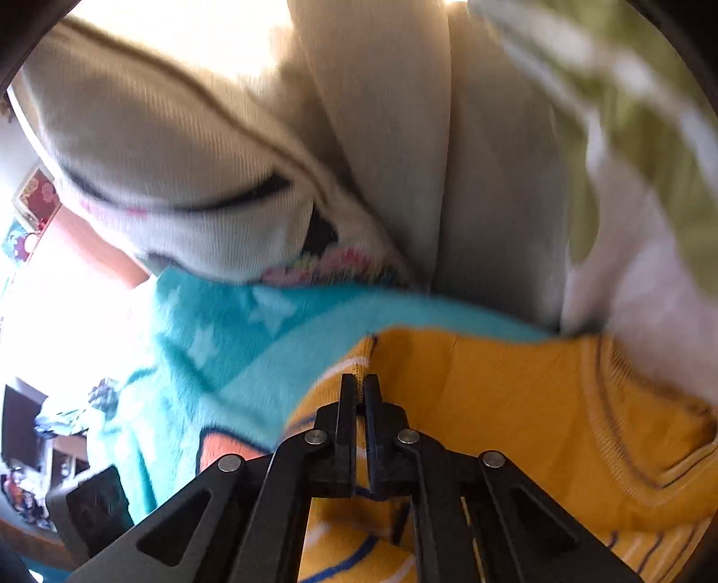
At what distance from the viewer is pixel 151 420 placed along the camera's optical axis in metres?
0.250

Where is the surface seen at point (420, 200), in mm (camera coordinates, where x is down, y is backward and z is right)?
(-74, -174, 45)

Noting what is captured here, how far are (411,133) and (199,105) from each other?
10.4 centimetres

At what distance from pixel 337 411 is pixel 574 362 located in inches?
5.52

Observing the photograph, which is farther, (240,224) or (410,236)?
(410,236)

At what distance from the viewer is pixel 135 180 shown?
7.8 centimetres

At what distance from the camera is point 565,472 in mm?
94

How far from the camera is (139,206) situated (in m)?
0.099

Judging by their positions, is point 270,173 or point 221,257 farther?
point 221,257

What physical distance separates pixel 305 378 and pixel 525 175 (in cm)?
19.4

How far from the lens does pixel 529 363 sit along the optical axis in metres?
0.132

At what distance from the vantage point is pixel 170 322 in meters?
0.325

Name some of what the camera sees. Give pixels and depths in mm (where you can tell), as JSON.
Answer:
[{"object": "ribbed collar", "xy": [637, 422]}, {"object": "white leaf-print pillow", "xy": [628, 180]}, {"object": "yellow sweater", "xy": [516, 404], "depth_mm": 122}]

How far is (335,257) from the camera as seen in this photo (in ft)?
0.657

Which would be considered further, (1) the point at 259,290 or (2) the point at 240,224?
(1) the point at 259,290

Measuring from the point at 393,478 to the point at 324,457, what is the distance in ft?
0.069

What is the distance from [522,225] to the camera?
0.145m

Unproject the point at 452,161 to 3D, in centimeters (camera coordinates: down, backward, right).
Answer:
(-8.4, -13.4, 5.6)
